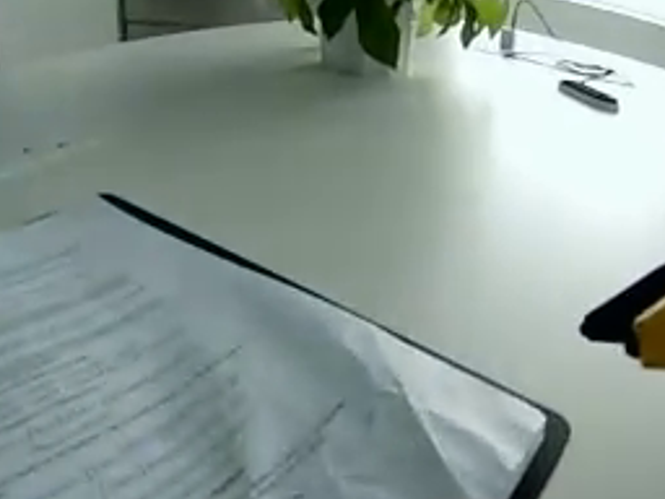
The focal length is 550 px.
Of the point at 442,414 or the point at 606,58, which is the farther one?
the point at 606,58

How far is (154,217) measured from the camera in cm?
32.5

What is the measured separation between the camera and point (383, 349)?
21.1 centimetres

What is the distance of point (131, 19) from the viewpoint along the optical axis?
333.9 cm

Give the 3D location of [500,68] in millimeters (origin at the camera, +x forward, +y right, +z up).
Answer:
(904, 305, 316)

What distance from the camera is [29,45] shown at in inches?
90.75

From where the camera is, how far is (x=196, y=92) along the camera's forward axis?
0.626 meters

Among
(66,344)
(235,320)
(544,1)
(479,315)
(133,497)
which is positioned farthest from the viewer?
(544,1)

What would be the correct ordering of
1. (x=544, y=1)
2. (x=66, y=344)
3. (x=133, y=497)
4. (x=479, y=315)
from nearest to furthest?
(x=133, y=497)
(x=66, y=344)
(x=479, y=315)
(x=544, y=1)

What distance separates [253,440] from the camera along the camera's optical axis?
0.171 metres

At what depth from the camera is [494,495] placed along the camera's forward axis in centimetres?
15.5

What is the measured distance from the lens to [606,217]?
38.2 centimetres

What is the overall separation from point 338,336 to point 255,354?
0.034 m

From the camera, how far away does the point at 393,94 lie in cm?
65.0

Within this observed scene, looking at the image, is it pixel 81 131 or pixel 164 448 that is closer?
pixel 164 448

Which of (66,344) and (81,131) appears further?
(81,131)

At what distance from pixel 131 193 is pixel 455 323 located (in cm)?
23.7

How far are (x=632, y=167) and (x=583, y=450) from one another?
408 mm

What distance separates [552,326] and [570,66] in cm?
100.0

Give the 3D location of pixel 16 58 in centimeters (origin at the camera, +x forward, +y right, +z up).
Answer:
(227.4, -152.6, 98.2)

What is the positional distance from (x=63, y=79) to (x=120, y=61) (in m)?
0.132

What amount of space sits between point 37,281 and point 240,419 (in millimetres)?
138

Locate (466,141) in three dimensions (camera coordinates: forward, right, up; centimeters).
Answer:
(50.2, 12.8, 10.1)
